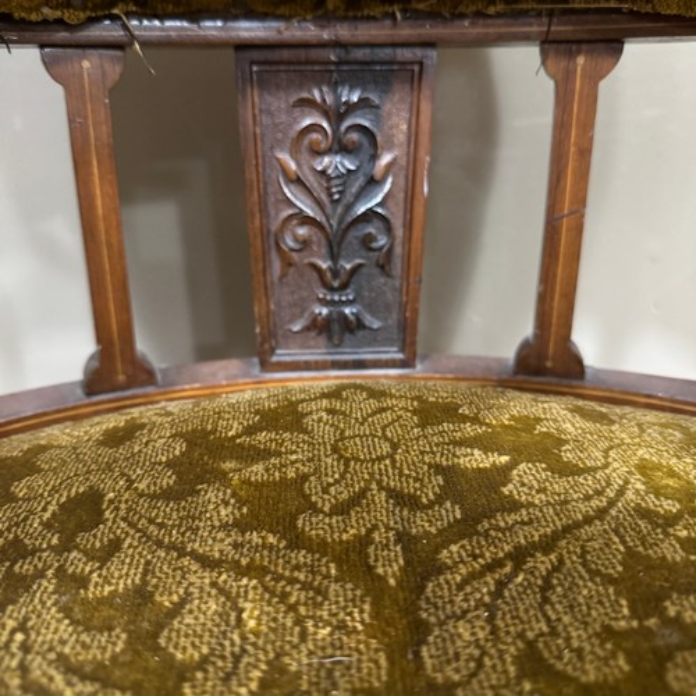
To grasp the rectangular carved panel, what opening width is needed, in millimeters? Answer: ~96mm
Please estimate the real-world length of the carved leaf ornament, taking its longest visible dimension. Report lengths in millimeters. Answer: ~144mm
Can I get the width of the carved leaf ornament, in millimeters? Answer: ~55mm
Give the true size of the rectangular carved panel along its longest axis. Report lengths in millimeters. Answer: ~173mm
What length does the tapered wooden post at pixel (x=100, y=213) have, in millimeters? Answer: ~183mm
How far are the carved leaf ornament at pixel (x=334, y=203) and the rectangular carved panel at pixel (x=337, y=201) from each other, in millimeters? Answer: ~2mm
